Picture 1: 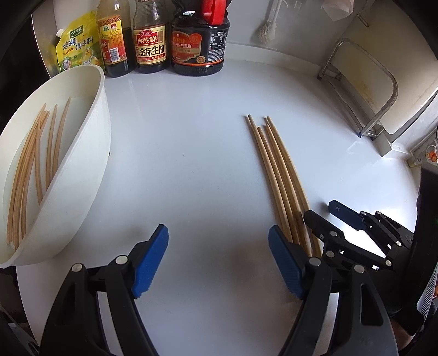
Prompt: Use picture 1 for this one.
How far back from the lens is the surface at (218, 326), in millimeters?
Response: 115

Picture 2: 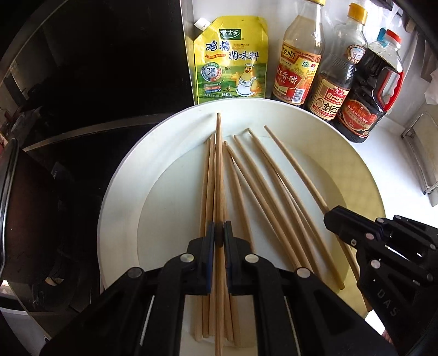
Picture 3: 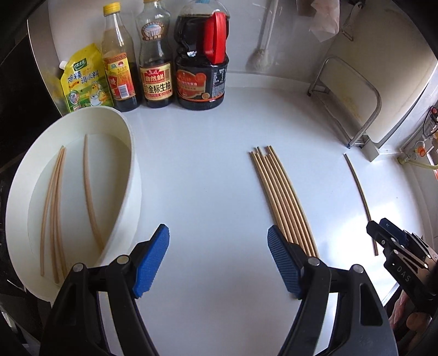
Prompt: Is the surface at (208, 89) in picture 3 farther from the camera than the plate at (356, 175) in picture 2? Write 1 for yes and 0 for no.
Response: 1

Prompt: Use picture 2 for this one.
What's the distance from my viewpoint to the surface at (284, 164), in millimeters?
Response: 202

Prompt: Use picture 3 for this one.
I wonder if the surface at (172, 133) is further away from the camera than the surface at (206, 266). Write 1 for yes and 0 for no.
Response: 1

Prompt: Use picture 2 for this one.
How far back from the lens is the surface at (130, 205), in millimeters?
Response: 158

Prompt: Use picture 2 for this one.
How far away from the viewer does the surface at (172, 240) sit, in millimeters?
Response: 165

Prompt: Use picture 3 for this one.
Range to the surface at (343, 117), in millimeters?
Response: 347

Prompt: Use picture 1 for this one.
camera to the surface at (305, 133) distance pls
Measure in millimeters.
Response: 228

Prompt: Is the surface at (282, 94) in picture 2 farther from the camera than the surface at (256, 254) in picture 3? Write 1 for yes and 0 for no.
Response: 1

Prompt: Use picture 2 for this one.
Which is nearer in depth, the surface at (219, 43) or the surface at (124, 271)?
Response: surface at (124, 271)

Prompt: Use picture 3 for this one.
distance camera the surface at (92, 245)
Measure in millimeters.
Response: 156

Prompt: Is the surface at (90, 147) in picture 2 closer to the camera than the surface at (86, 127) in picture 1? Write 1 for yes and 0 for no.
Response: 0

